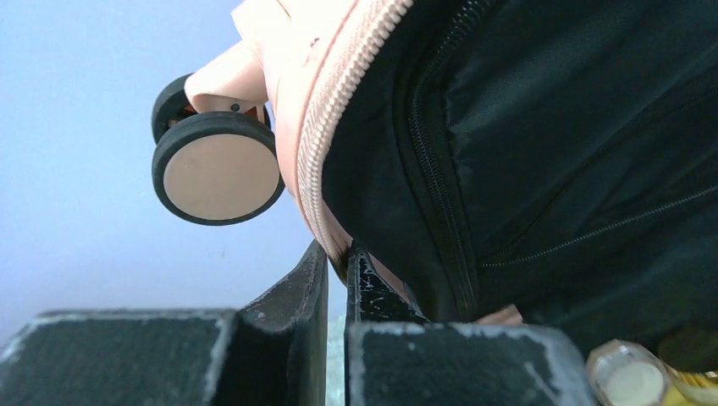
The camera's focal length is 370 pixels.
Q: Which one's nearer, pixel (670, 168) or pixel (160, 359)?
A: pixel (160, 359)
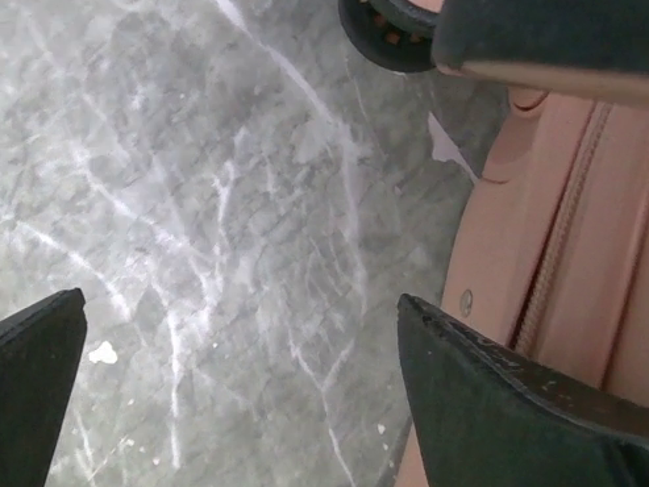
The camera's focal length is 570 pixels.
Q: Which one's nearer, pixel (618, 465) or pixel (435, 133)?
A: pixel (618, 465)
